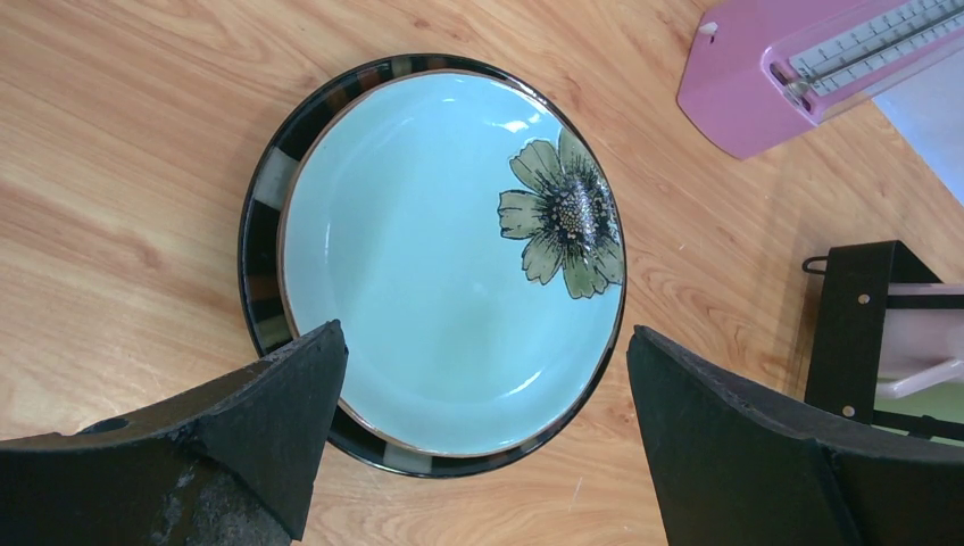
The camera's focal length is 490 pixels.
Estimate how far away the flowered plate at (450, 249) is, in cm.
25.3
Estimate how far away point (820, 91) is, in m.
0.351
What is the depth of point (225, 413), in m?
0.081
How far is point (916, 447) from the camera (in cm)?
6.5
